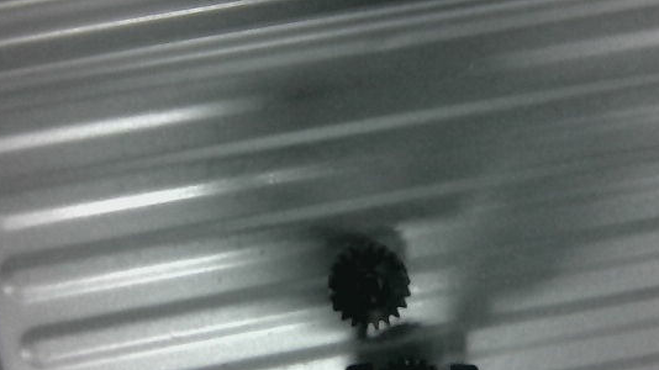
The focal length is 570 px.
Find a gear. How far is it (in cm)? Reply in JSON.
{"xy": [368, 281], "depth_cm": 14.8}
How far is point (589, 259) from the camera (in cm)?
16.3
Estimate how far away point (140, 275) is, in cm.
15.6
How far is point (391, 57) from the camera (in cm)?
15.0
